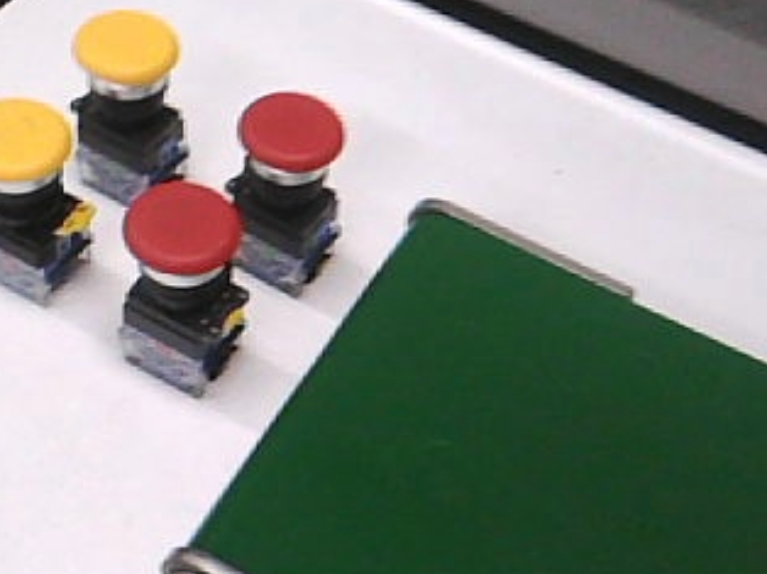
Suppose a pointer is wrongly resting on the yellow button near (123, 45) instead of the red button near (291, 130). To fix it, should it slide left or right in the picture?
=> right
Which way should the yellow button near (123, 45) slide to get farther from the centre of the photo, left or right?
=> left
